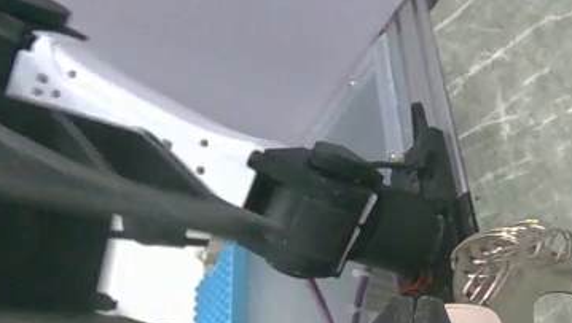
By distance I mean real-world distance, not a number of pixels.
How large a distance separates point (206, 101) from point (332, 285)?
10.60 inches

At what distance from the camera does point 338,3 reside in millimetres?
722

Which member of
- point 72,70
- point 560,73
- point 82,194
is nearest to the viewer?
point 82,194

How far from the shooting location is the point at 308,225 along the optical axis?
17.69 inches

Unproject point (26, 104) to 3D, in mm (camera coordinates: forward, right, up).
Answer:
(202, -66, 14)

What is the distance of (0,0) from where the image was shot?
52.9 cm

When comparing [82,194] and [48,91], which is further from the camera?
[48,91]

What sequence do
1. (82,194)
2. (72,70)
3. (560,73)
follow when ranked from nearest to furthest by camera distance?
1. (82,194)
2. (560,73)
3. (72,70)

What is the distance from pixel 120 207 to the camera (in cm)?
15.1

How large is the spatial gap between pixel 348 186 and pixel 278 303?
0.37 m

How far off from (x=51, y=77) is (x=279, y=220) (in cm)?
18.7

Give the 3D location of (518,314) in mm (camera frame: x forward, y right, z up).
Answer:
(176, 62, -41)

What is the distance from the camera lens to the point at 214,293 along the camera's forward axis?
3.112 feet

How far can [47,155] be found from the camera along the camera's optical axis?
0.535 ft

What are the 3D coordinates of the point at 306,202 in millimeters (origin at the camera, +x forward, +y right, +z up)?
(449, 14, -27)

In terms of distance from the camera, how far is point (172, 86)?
2.634 feet

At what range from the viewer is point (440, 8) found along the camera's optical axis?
0.65 metres

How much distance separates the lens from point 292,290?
759 millimetres

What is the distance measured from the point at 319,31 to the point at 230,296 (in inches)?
13.71

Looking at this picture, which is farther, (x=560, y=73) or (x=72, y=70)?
(x=72, y=70)

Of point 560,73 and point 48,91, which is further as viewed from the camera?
point 48,91

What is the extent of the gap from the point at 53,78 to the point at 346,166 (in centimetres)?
20.9

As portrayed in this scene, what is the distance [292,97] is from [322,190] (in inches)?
14.87
